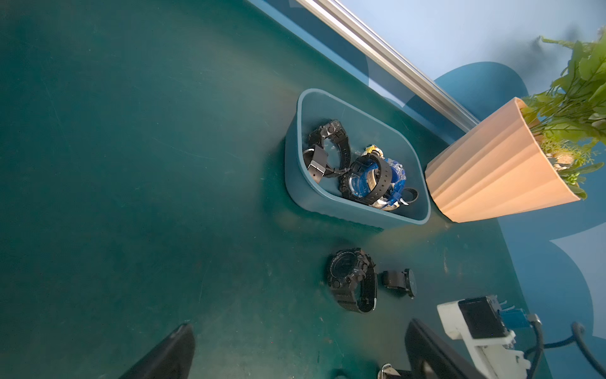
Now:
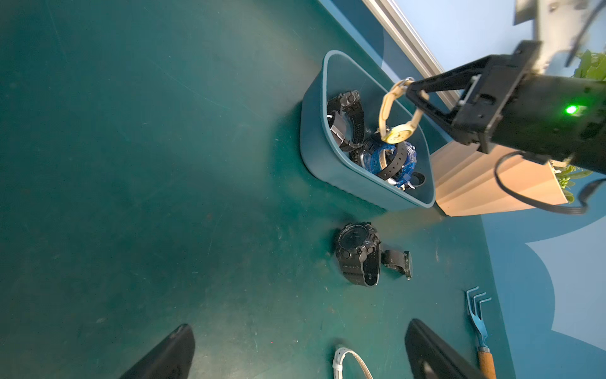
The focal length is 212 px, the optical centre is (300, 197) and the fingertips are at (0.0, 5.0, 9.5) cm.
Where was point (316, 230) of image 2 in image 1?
[307, 261]
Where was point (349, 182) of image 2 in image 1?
[336, 210]
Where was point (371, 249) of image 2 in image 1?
[360, 277]
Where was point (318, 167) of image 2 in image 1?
[303, 201]
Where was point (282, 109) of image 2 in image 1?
[267, 149]
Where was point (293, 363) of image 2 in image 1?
out of view
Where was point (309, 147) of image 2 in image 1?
[292, 182]
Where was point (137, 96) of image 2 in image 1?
[129, 165]
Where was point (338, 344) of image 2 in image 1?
[338, 376]
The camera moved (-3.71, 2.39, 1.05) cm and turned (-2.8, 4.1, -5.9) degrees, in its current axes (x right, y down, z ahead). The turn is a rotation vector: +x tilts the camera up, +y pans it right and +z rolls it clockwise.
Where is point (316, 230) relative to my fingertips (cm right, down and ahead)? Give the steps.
Same point in image 1: (307, 261)
Lens distortion: small
With the camera's turn undone = (307, 261) rotated by (2.8, -4.1, 5.9) degrees = (286, 250)
Disparity in x = 286 − 316 = -30 px
Pixels from centre = 286 − 300 = -14 px
Depth = (focal length × move right − pixels from centre × move ahead) / disparity = (212 × (-3.71) − (-14) × 1.05) / (-30) = (-786.52 − (-14.7)) / (-30) = -771.82 / (-30) = 25.7 cm
Right of the camera ≈ 2.0 cm
Down from the camera ≈ 3.7 cm
From the fingertips = (right, down, depth) − fingertips = (2.0, 3.7, 25.7) − (0.0, 5.0, 9.5) = (2.0, -1.3, 16.2) cm
Would the fingertips close on that exact spot? no
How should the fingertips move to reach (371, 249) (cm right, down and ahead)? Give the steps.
Same point in image 1: (360, 277)
Lens distortion: small
With the camera's turn undone = (360, 277) rotated by (2.8, -4.1, 5.9) degrees = (335, 269)
Disparity in x = 335 − 371 = -36 px
Pixels from centre = 335 − 300 = 35 px
Depth = (focal length × move right − pixels from centre × move ahead) / disparity = (212 × (-3.71) − 35 × 1.05) / (-36) = (-786.52 − 36.75) / (-36) = -823.27 / (-36) = 22.9 cm
Right of the camera ≈ 7.6 cm
Down from the camera ≈ 5.3 cm
From the fingertips = (right, down, depth) − fingertips = (7.6, 5.3, 22.9) − (0.0, 5.0, 9.5) = (7.6, 0.3, 13.4) cm
Would the fingertips close on that exact spot? no
